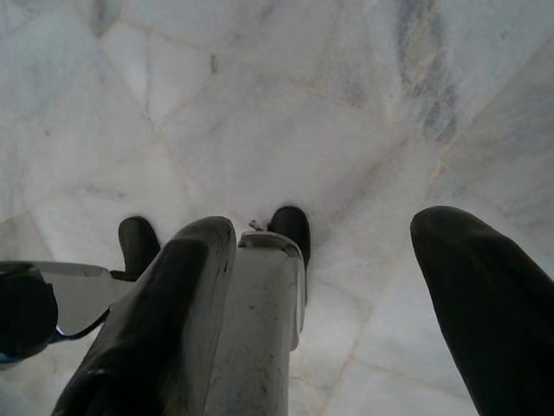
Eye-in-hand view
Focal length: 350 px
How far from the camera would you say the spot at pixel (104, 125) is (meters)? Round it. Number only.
0.66
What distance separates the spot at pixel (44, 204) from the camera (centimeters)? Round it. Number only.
70
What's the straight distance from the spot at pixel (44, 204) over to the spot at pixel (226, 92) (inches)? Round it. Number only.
17
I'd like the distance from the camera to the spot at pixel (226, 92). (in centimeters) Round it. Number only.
62
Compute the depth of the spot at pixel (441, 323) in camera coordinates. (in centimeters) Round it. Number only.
9
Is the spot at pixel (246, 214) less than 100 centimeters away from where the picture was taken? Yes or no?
Yes
